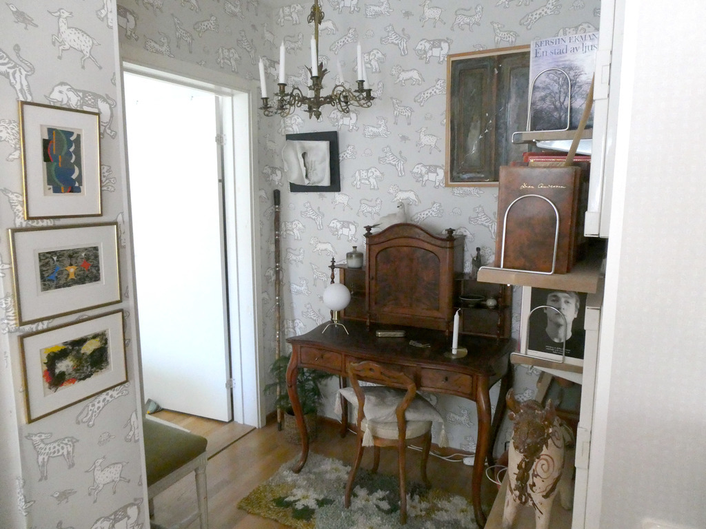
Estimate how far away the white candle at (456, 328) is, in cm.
224.3
